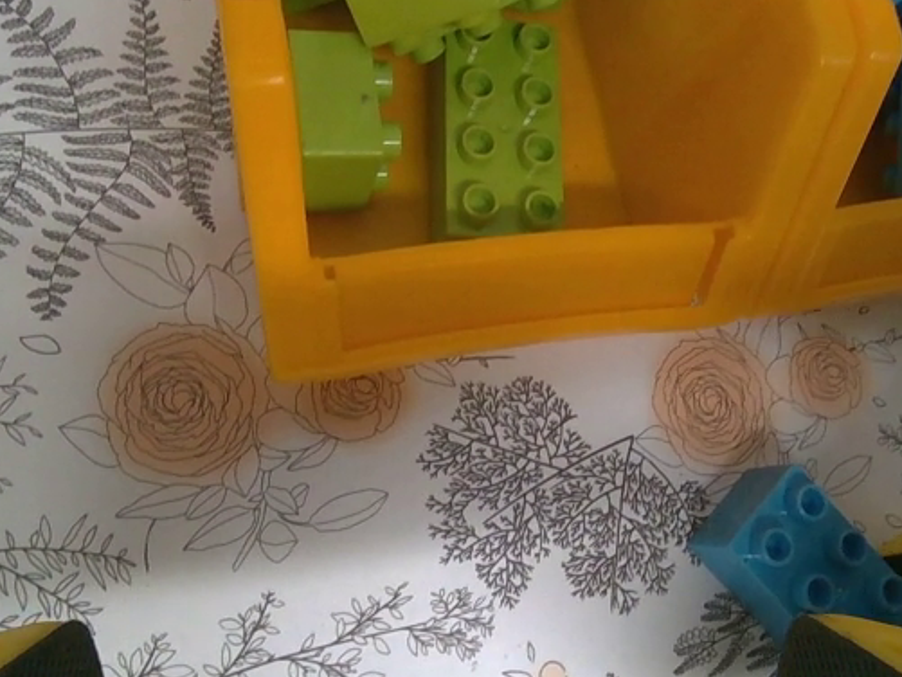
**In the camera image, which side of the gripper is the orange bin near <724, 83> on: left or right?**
right

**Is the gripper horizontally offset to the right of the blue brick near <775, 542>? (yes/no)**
no

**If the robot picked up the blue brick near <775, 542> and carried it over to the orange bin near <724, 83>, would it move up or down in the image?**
up

